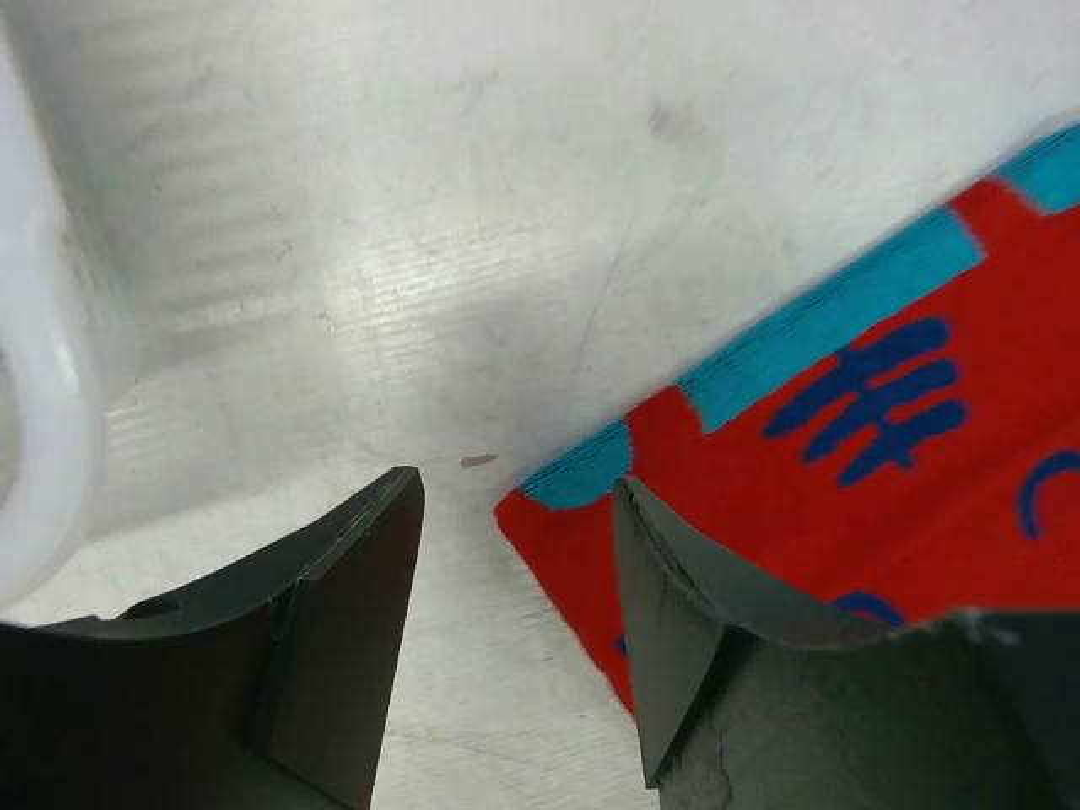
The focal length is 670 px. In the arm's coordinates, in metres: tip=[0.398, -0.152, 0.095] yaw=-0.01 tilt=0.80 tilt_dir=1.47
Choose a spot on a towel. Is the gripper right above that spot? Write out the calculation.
Towel: pixel (844, 456)
Going straight down, the gripper lands at: (504, 441)
Error right in the picture ~ 0.120 m
Error up in the picture ~ -0.006 m
Picture right, in the arm's axes = (cos(yaw), sin(yaw)) = (cos(-0.01), sin(-0.01)) = (1.000, -0.010)
Picture up, in the arm's axes = (-sin(yaw), cos(yaw)) = (0.010, 1.000)
Move = error right * picture right + error up * picture up = 0.120 * (1.000, -0.010) + (-0.006) * (0.010, 1.000) = (0.120, -0.007) m
Goal = tip + move = (0.398, -0.152) + (0.120, -0.007) = (0.518, -0.159) m
Distance to move = sqrt(0.120**2 + (-0.007)**2) = 0.120 m
Lined up (within 0.02 m)? 0.120 >= 0.02, so no
